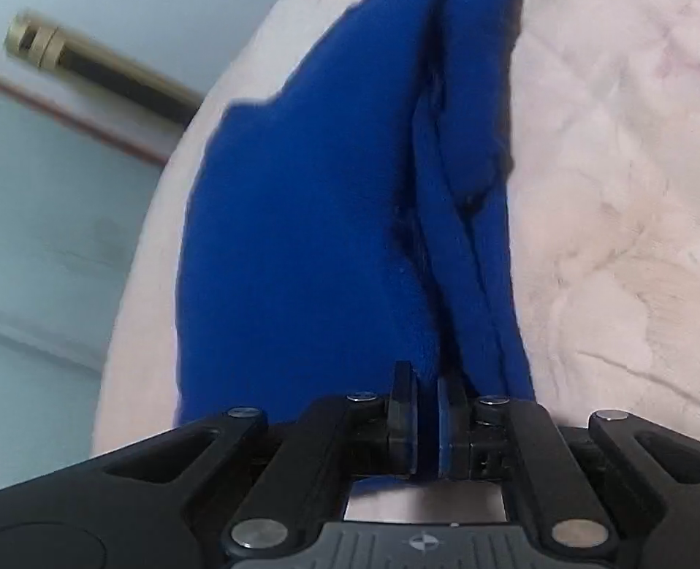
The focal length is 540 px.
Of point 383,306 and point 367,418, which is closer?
point 367,418

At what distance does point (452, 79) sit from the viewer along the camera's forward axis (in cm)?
18.8

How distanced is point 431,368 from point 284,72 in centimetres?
38.7

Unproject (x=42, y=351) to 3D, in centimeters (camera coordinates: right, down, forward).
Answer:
(-68.4, 15.6, 106.0)

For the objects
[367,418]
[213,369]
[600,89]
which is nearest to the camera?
[367,418]

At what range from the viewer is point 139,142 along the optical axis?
1.625 m

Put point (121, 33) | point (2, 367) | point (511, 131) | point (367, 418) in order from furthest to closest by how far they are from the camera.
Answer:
point (121, 33)
point (2, 367)
point (511, 131)
point (367, 418)

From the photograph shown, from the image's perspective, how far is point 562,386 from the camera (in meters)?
0.125

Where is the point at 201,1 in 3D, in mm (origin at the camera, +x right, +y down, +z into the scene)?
(-434, -764, 1321)

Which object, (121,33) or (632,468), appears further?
(121,33)

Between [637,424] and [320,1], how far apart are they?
0.482m

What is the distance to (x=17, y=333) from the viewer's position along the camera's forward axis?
1030mm

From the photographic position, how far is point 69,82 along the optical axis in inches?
47.03

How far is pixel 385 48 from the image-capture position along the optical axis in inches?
8.16

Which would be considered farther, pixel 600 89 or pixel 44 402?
pixel 44 402

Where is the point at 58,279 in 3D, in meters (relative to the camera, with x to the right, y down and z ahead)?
(-0.711, -0.001, 1.185)

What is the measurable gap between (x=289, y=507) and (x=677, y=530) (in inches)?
1.90

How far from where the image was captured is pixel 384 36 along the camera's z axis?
0.690ft

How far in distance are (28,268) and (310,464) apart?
1.323 metres

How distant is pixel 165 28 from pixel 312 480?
158.5cm

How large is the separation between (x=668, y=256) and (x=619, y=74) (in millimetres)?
64

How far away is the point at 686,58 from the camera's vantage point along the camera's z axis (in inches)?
4.62

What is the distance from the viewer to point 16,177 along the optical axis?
4.164 ft
